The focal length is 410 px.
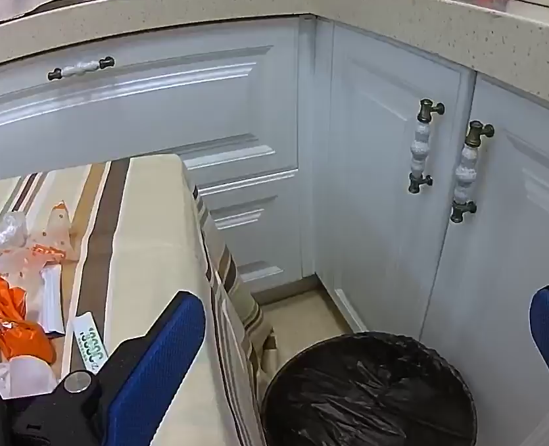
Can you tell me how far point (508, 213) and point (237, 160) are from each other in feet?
1.763

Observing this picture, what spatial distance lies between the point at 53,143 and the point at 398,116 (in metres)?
0.579

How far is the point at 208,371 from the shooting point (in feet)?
0.924

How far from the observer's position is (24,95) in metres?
0.570

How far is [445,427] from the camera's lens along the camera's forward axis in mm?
448

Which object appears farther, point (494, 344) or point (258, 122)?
point (258, 122)

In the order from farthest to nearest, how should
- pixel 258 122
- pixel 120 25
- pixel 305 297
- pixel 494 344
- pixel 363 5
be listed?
pixel 305 297 > pixel 258 122 > pixel 120 25 > pixel 363 5 > pixel 494 344

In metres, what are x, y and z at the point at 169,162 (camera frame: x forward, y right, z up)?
(0.539, -0.145, 0.079)

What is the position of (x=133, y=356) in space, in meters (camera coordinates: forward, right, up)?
(0.086, -0.034, -0.031)

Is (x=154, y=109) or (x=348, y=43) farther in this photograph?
(x=154, y=109)

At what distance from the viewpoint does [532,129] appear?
0.977ft

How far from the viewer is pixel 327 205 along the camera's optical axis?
82.3 centimetres

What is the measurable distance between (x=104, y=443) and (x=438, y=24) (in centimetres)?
41.0

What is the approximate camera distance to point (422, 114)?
40.2 centimetres

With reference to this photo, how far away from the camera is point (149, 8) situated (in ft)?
1.807

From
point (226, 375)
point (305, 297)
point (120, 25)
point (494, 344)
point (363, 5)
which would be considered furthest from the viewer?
point (305, 297)

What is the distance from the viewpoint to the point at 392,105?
19.86 inches

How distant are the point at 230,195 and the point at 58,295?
20.61 inches

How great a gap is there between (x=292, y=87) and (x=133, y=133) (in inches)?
12.13

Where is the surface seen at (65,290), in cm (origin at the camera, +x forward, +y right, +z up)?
(34.2, -20.0, -6.6)

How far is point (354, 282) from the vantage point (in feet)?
2.624

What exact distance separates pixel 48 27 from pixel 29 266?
39.9 cm

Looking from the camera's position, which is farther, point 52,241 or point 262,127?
point 262,127
